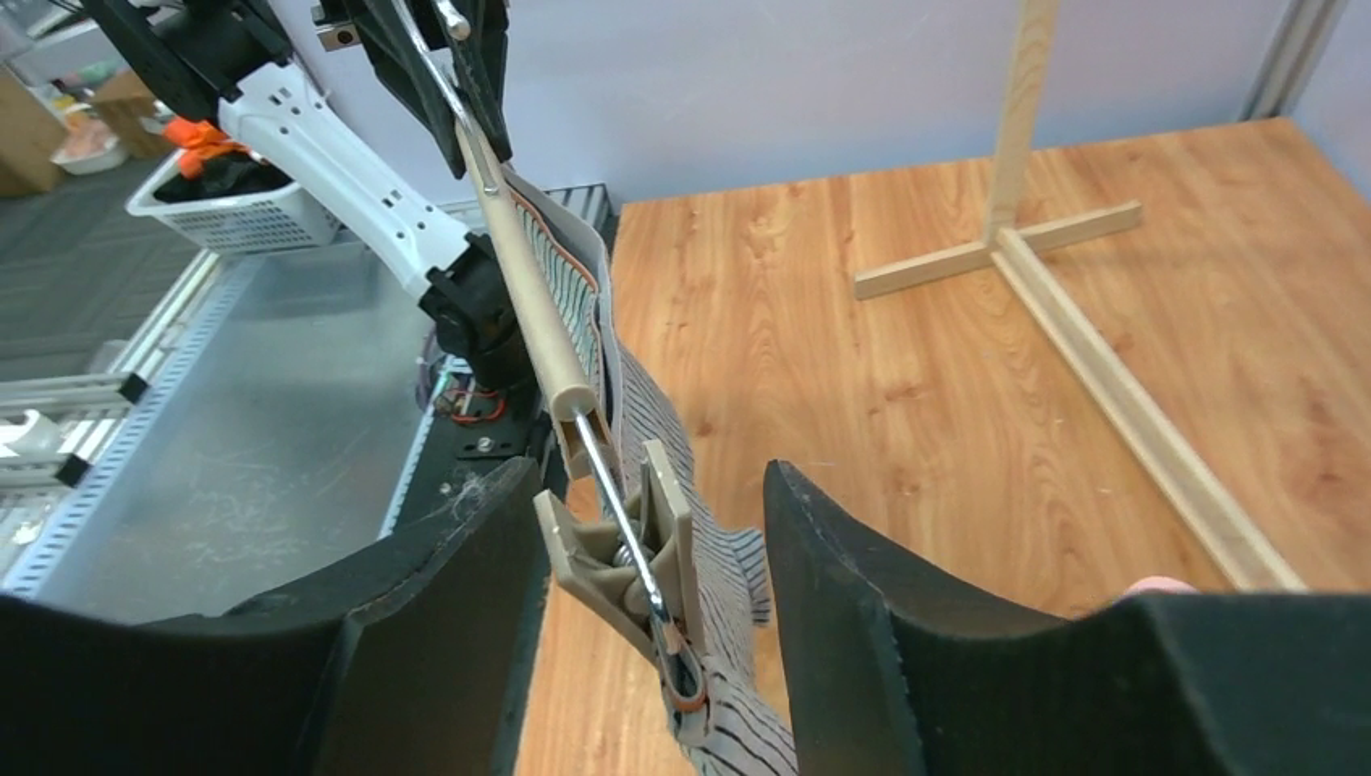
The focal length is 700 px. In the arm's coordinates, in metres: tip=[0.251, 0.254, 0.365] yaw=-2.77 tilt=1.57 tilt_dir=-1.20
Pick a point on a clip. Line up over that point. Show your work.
Clip: pixel (621, 558)
Where the gripper would land: (651, 475)
Gap right in the picture ~ -0.004 m
Gap up in the picture ~ -0.022 m
Picture right, in the arm's axes = (cos(yaw), sin(yaw)) = (cos(-2.77), sin(-2.77)) = (-0.932, -0.363)
Picture up, in the arm's axes = (-sin(yaw), cos(yaw)) = (0.363, -0.932)
Move = gap right * picture right + gap up * picture up = -0.004 * (-0.932, -0.363) + (-0.022) * (0.363, -0.932) = (-0.004, 0.022) m
Goal = tip + move = (0.251, 0.254) + (-0.004, 0.022) = (0.247, 0.276) m
Length of the move = sqrt((-0.004)**2 + 0.022**2) = 0.022 m
Already lined up (within 0.02 m)? 0.022 >= 0.02, so no
